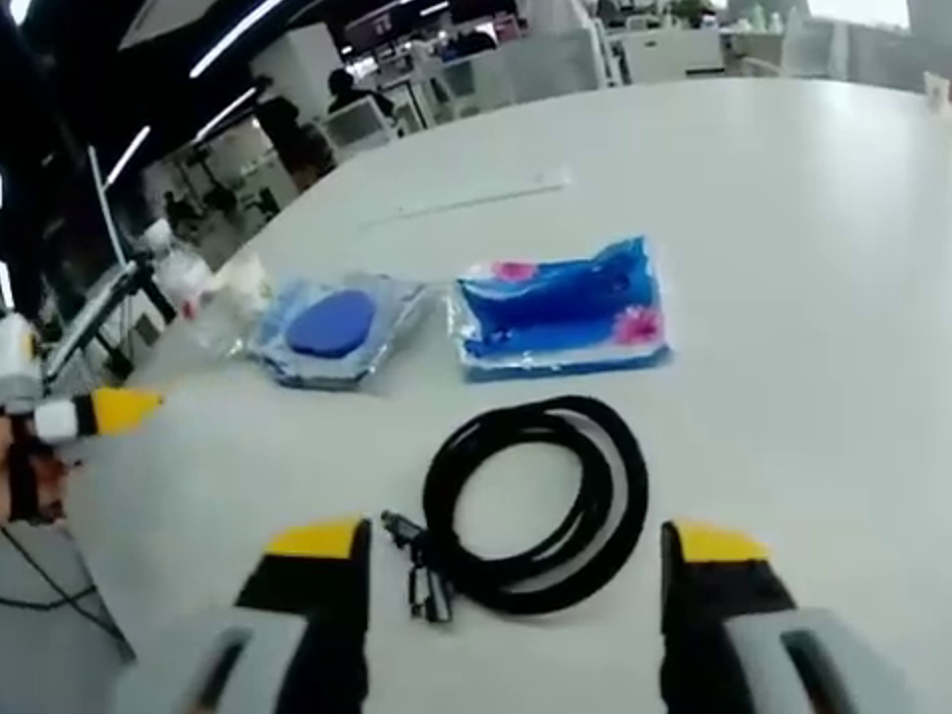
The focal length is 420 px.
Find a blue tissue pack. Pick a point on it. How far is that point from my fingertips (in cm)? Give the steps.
Where the fingertips would meet: pixel (546, 512), depth ≈ 12.8 cm
Blue tissue pack: pixel (525, 320), depth ≈ 27.5 cm
Ahead = object depth - fingertip depth = 27.5 - 12.8 = 14.7 cm
Right of the fingertips ≈ -0.2 cm
Down from the fingertips ≈ -7.0 cm
Distance = √(ahead² + right² + down²) = √(14.7² + (-0.2)² + (-7.0)²) = 16.3 cm
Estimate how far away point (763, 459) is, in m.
0.165
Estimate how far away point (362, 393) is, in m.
0.287
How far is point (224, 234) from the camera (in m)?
4.275
